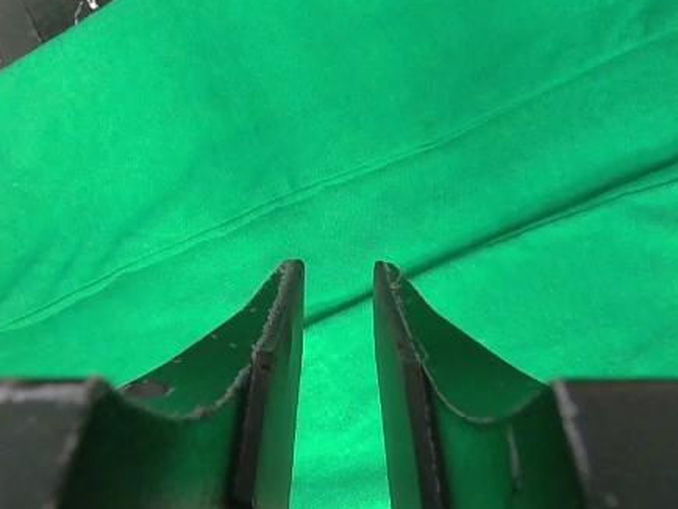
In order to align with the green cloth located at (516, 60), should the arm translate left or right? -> right
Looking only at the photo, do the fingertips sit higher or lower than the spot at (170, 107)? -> lower
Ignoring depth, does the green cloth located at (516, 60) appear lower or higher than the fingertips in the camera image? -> higher
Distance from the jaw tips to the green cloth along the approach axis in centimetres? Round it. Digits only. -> 9
